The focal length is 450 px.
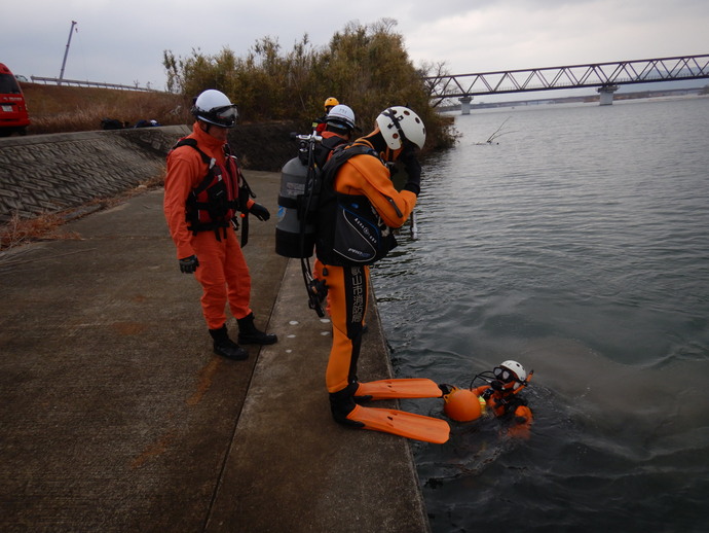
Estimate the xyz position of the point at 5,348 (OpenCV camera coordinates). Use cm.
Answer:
(-314, 73, 402)

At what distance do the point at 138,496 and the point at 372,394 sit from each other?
1.69 m

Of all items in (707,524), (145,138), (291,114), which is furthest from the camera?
(291,114)

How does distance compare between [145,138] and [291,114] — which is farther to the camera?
[291,114]

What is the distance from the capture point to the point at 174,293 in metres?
5.29

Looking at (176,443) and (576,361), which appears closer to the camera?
(176,443)

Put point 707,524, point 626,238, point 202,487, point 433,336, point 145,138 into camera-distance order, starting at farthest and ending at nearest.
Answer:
point 145,138 > point 626,238 > point 433,336 > point 707,524 > point 202,487

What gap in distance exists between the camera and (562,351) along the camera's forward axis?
5594 mm

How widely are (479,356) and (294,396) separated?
2.94m

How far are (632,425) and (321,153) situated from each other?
12.7 feet

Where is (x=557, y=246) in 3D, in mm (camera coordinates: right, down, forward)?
(4292, -424, 9461)

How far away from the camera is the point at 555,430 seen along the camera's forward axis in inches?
166

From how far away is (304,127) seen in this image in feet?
73.2

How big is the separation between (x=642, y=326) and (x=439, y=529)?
4.55m

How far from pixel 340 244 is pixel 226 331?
1.62m

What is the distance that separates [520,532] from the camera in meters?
3.14

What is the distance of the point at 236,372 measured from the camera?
12.3 feet

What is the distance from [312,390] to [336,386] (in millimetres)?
483

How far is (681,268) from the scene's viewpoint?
791cm

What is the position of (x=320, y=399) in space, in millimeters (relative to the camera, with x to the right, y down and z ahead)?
(-262, 1013, 3404)

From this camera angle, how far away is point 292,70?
2278cm

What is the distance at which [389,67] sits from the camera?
91.1 feet
